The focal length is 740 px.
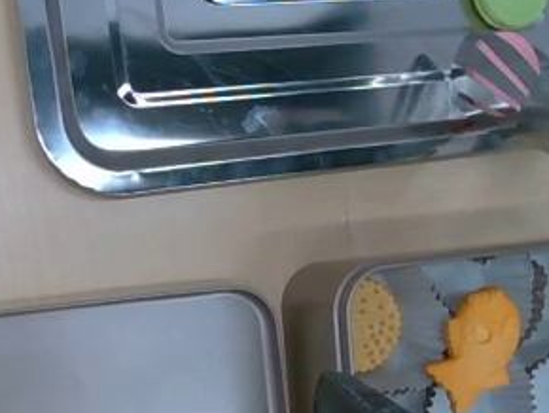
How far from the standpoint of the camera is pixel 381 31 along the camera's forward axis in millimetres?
403

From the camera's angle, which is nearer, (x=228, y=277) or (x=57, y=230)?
(x=57, y=230)

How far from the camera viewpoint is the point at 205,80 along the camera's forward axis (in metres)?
0.359

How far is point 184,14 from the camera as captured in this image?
359 millimetres

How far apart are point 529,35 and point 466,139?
0.251 ft

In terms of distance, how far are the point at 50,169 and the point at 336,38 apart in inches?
6.27

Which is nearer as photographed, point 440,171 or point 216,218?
point 216,218

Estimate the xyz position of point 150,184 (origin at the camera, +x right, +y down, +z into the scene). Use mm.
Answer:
(-56, -10, 335)

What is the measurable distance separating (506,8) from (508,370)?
190 mm

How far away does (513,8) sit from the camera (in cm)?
42.9

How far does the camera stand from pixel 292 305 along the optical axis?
1.179 feet

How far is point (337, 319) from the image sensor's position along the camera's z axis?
31.9 centimetres

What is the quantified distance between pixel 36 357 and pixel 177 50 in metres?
0.156

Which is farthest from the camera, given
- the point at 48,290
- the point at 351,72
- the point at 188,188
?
the point at 351,72

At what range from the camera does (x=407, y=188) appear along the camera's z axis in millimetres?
403

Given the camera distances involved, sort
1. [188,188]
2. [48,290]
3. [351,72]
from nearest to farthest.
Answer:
[48,290], [188,188], [351,72]

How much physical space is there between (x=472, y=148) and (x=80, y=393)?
0.237 metres

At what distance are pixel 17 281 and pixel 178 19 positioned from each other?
0.469ft

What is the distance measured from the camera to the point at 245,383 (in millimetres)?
354

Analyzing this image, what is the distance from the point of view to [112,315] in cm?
32.9

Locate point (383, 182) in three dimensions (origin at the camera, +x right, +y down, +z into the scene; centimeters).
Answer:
(5.4, -1.1, 39.7)

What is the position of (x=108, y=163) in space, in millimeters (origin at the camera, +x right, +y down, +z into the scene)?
(-74, -19, 331)

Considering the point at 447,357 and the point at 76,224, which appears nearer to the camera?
the point at 76,224
